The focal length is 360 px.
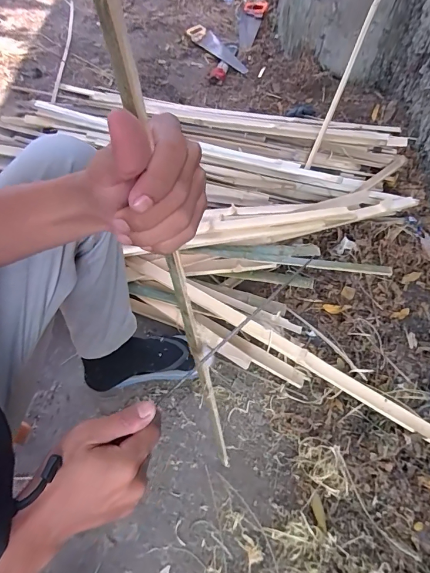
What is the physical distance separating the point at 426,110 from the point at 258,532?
1.182 m

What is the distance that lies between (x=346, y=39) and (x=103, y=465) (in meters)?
1.515

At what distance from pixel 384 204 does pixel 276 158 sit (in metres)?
0.315

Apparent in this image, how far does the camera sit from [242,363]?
30.58 inches

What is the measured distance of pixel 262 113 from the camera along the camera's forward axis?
1.225m

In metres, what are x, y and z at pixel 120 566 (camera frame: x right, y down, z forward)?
(-0.153, 0.455, 0.591)

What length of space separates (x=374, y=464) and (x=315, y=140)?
0.836 metres

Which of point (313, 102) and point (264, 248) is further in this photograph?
point (313, 102)

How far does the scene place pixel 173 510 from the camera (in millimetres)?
643

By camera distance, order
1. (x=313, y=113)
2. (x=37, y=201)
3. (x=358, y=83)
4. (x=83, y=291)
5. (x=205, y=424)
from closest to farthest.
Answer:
(x=37, y=201) < (x=83, y=291) < (x=205, y=424) < (x=313, y=113) < (x=358, y=83)

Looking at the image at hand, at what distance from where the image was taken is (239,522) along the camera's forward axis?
63.9 cm

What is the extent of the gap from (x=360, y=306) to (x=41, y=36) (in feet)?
5.804

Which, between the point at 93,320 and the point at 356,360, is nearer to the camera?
the point at 93,320

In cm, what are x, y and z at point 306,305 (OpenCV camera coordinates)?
(21.9, 4.6, 87.1)

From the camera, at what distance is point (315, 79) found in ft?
4.230

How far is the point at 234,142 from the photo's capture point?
1075 millimetres

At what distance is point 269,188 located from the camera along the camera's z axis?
1035 millimetres

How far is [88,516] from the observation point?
29.7 centimetres

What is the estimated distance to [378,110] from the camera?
1.172m

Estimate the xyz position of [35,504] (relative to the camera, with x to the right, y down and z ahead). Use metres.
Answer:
(-0.141, 0.171, 0.288)

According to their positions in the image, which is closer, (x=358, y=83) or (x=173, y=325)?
(x=173, y=325)

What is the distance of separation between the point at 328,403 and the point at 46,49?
1719 mm

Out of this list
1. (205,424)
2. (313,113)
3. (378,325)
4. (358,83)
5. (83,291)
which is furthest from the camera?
(358,83)
